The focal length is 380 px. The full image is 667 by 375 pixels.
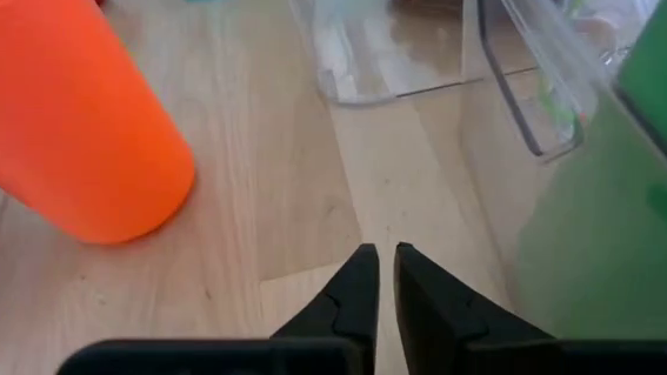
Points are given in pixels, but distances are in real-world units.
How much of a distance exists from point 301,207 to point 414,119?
0.084 metres

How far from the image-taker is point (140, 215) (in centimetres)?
18.0

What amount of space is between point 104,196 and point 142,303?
0.050 metres

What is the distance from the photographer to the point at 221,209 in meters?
0.197

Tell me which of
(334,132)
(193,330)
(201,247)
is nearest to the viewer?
(193,330)

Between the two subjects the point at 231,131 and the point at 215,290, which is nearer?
the point at 215,290

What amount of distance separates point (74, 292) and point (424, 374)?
174mm

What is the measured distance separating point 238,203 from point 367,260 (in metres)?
0.122

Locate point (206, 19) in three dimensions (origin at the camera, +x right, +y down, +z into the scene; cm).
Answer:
(-10.7, -14.1, 32.5)

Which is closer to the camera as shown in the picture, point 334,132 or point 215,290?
point 215,290

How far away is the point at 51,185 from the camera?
0.503ft

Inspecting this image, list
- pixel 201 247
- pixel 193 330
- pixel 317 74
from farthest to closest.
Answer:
pixel 317 74
pixel 201 247
pixel 193 330

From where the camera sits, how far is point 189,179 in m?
0.203

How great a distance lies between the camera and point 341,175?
0.657ft

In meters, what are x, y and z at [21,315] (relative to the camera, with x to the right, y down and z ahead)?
(-0.142, 0.058, 0.175)

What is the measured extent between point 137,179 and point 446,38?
0.214 m

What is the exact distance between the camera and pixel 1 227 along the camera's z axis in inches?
8.30

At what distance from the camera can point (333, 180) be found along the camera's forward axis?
0.199m

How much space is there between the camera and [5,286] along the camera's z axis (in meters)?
0.187

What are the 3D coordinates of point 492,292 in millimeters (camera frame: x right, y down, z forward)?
(64, 43, 151)

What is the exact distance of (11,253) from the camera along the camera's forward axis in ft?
0.653

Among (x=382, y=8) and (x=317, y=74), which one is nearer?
(x=317, y=74)

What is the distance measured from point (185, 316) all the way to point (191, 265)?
25 mm
